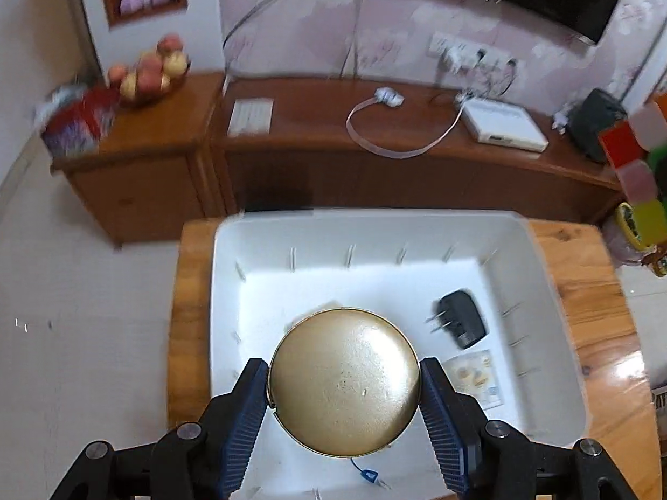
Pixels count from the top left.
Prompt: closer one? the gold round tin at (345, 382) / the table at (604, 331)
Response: The gold round tin.

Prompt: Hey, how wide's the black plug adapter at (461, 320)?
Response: Maybe 4.5 cm.

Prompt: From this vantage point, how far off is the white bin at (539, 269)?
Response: Its depth is about 28.7 cm.

